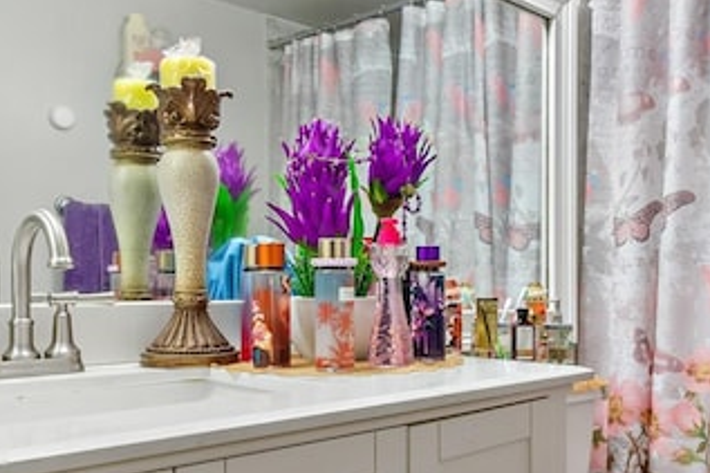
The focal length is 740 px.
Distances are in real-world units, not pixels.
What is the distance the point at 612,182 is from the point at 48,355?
149cm

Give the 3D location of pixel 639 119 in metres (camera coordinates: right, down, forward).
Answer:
(0.75, -0.30, 1.93)

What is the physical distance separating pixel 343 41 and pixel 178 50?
40cm

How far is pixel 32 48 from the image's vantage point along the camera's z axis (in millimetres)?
1223

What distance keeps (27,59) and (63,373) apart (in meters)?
0.49

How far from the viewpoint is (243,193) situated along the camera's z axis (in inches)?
56.7

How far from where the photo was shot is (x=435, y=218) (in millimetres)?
1848

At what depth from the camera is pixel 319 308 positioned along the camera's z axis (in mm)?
1182

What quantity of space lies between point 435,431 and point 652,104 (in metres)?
1.36

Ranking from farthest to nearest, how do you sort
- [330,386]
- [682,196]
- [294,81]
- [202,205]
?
1. [682,196]
2. [294,81]
3. [202,205]
4. [330,386]

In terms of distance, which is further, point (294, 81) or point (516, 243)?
point (516, 243)

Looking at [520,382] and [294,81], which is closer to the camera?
[520,382]

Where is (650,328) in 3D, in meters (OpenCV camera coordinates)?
(0.78, 0.24, 1.87)

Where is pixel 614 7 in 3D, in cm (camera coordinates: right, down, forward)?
(71, -62, 204)

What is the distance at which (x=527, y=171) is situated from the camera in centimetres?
201

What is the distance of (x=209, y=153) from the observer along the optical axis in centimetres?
125

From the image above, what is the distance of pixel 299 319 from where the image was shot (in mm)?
1231

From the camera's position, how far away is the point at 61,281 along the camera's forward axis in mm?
1225

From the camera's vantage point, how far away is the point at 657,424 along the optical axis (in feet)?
5.87

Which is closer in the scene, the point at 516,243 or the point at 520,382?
the point at 520,382

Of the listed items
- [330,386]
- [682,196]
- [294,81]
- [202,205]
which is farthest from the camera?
[682,196]

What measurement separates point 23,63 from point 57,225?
0.98 feet

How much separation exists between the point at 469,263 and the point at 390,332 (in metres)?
0.71
